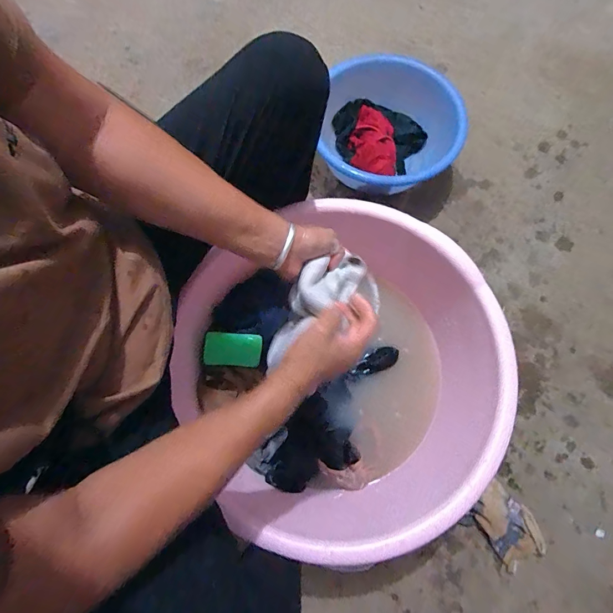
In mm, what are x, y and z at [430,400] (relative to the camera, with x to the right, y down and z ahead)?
(254, 192, 712)

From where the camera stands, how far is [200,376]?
0.62m

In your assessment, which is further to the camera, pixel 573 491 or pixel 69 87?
pixel 573 491

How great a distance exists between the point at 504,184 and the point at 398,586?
924 mm

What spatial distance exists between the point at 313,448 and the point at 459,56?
3.674 feet

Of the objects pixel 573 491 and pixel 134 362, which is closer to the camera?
pixel 134 362

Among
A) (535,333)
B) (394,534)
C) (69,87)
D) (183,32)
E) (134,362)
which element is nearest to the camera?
(69,87)

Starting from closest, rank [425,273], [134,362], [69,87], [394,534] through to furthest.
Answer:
[69,87] < [134,362] < [394,534] < [425,273]

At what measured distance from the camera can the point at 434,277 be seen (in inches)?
25.83

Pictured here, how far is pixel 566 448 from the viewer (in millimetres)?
715

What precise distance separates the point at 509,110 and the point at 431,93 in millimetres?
301

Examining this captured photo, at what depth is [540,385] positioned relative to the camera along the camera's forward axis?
753 mm

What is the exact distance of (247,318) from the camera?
2.134 feet

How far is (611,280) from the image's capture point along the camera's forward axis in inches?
32.52

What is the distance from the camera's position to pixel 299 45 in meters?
0.41

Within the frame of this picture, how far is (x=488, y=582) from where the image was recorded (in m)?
0.64

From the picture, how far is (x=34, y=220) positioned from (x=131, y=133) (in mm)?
138

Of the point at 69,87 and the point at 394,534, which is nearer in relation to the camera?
the point at 69,87

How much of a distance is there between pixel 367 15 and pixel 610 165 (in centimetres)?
81.4

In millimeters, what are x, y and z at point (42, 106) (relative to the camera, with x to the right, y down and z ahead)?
(-208, -157, 275)

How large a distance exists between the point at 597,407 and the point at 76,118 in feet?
3.27

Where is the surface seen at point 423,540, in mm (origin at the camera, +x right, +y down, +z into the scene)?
(163, 326, 486)

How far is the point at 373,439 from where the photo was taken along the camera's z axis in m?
0.68
